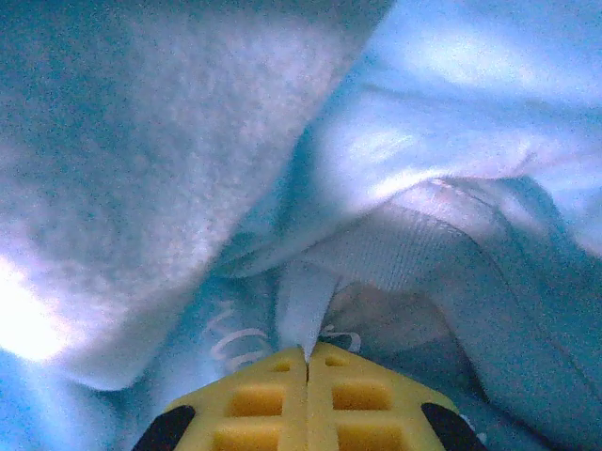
the spot at <403, 414> or the spot at <277, 246> farther away = the spot at <277, 246>
the spot at <249, 373> z distance from camera = 3.0 in
the spot at <322, 336> vs the spot at <448, 401> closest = the spot at <448, 401>
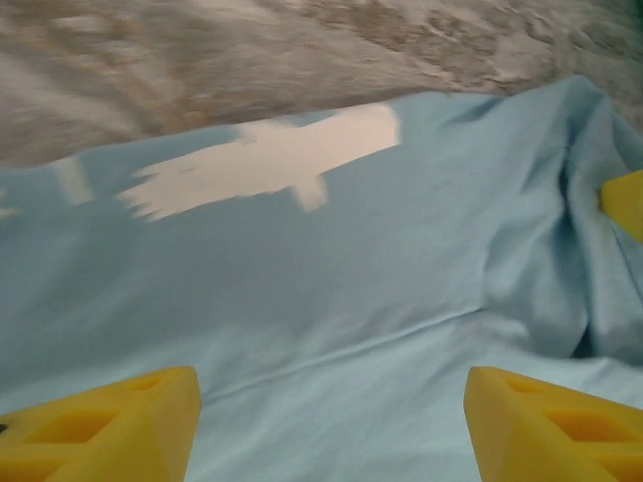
the spot at <265, 432> z distance from camera = 5.7 in
the spot at <344, 112> vs the spot at <93, 316> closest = the spot at <93, 316>
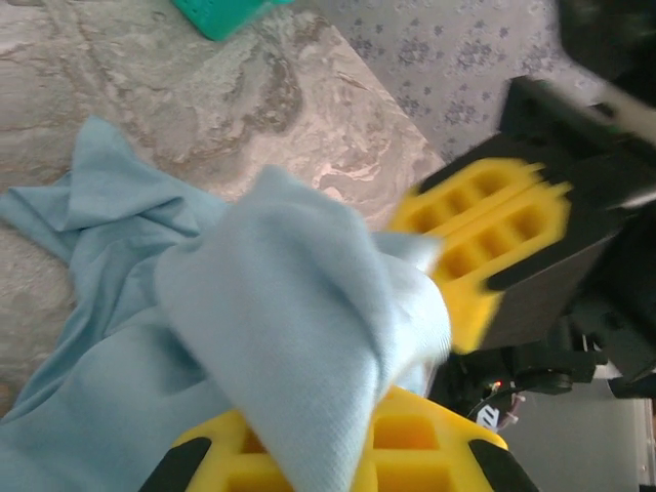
the spot at <294, 147> z distance from camera = 16.7 in
the spot at <462, 253> vs the spot at <486, 421> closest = the spot at <462, 253>
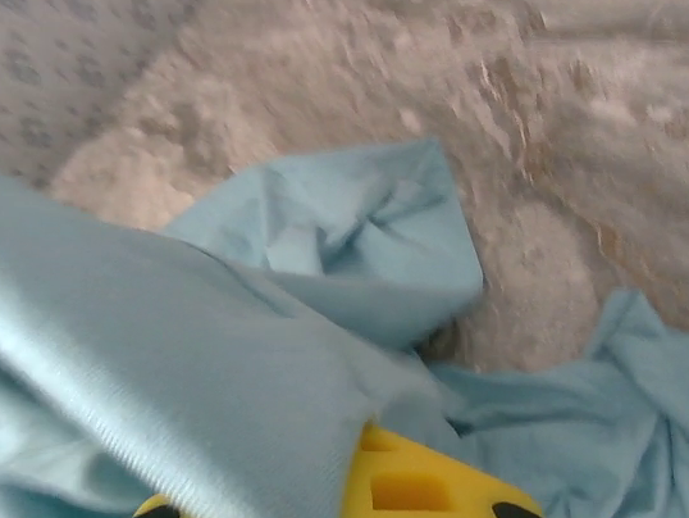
the spot at <292, 39> z distance from camera = 22.7 in
the spot at <552, 144> vs the spot at <231, 116> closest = the spot at <552, 144>
